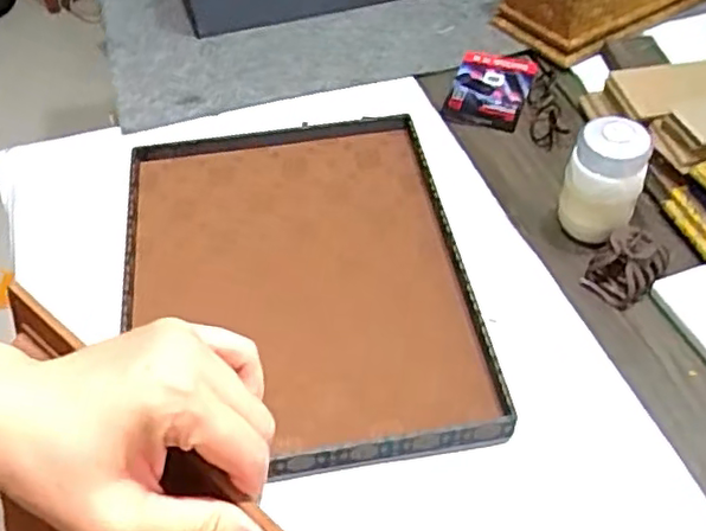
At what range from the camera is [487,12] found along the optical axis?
1.154m

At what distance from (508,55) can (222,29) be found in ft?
1.446

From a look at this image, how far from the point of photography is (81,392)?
0.270m

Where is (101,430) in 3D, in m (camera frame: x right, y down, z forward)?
(-0.090, 0.059, 0.259)

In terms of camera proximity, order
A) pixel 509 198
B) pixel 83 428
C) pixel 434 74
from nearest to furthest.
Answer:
1. pixel 83 428
2. pixel 509 198
3. pixel 434 74

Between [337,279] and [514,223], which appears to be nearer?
[337,279]

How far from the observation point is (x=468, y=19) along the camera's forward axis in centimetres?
111.7

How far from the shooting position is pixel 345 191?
873mm

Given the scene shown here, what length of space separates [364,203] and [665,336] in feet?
1.165

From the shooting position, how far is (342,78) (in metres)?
1.029

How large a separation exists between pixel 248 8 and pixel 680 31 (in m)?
0.684

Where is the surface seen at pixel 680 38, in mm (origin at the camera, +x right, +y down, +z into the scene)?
(523, -362, 1159)

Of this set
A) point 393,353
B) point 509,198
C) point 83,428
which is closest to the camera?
point 83,428

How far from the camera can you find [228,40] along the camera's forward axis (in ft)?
3.552

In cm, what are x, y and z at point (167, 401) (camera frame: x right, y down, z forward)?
(-6.6, 4.8, 25.8)

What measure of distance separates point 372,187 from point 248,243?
0.170 meters

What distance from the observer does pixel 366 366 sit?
67.8 centimetres

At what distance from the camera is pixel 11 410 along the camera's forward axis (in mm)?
269

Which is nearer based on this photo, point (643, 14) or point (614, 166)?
point (614, 166)

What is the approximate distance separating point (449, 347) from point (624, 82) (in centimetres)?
47.1

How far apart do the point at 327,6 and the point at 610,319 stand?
0.682 m

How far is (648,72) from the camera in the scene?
93.2 centimetres

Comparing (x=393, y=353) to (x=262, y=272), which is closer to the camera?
(x=393, y=353)
